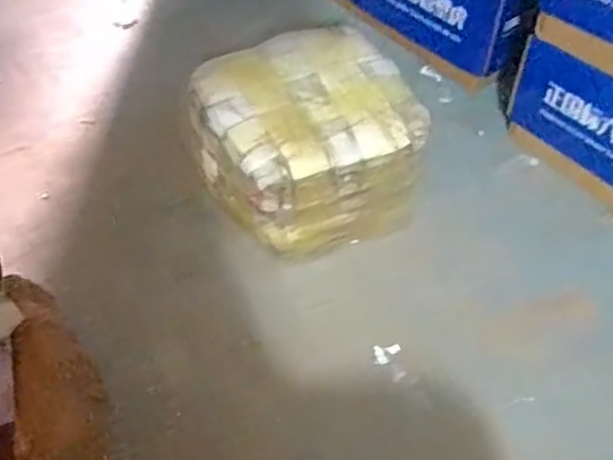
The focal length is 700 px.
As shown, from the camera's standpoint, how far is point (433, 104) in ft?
4.076

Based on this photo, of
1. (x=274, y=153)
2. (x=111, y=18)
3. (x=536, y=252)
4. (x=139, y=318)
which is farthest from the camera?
(x=111, y=18)

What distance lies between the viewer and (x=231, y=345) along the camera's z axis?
95.0 cm

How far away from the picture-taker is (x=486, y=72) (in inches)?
46.61

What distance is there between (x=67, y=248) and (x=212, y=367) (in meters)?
0.275

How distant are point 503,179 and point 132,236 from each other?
1.964 ft

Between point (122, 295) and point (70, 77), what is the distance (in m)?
0.488

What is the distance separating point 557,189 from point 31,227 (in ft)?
2.644

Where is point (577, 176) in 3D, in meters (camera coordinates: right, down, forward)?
(0.414, -0.082, 1.067)

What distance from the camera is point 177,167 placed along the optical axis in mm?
1067

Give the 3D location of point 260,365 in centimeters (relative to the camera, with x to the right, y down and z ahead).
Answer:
(-6.1, 18.0, 94.1)

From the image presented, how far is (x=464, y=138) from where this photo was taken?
46.90 inches

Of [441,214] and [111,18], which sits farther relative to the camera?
[111,18]

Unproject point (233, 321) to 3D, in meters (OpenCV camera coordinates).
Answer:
(-0.100, 0.125, 0.961)

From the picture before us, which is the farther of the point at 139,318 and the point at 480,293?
the point at 480,293

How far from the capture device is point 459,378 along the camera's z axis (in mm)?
888

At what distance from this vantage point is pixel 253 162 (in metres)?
0.859

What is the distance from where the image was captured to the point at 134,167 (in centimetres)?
109.7

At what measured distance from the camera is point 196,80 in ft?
3.160

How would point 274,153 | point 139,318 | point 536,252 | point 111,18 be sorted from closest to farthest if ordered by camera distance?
point 274,153 < point 139,318 < point 536,252 < point 111,18

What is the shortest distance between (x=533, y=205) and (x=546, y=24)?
287 millimetres

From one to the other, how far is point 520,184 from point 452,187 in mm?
117

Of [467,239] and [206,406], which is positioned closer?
[206,406]
